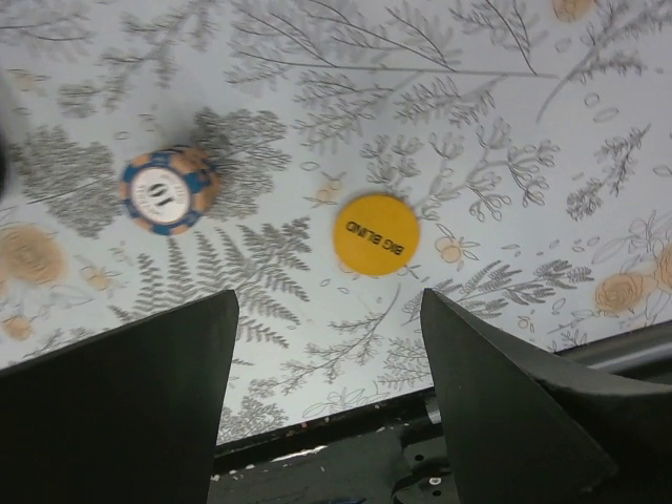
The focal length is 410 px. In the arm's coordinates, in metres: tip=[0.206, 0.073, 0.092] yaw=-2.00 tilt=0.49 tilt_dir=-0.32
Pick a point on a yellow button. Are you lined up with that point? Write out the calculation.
Yellow button: pixel (376, 231)
Going straight down, the gripper lands at: (338, 224)
Offset right in the picture ≈ 0.021 m
Offset up in the picture ≈ -0.003 m
Picture right, in the arm's axes = (cos(yaw), sin(yaw)) = (cos(-2.00), sin(-2.00)) = (-0.416, -0.909)
Picture up, in the arm's axes = (-sin(yaw), cos(yaw)) = (0.909, -0.416)
Move = offset right * picture right + offset up * picture up = 0.021 * (-0.416, -0.909) + (-0.003) * (0.909, -0.416) = (-0.011, -0.018) m
Goal = tip + move = (0.206, 0.073) + (-0.011, -0.018) = (0.195, 0.055) m
Distance to move = sqrt((-0.011)^2 + (-0.018)^2) = 0.021 m
Lined up (within 0.02 m)? 0.021 >= 0.02, so no
